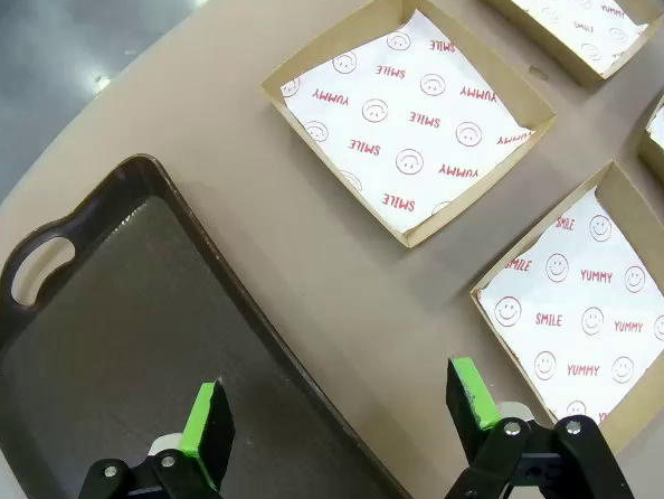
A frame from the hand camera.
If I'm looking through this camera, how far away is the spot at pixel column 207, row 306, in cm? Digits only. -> 25.5
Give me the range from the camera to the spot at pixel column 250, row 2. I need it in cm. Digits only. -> 29.6
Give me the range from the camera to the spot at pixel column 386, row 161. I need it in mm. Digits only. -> 257
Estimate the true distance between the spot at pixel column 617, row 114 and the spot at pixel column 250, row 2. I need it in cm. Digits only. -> 31.0
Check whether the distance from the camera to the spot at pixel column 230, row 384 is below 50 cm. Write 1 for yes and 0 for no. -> 1
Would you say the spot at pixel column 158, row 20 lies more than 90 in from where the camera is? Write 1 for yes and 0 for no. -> 0
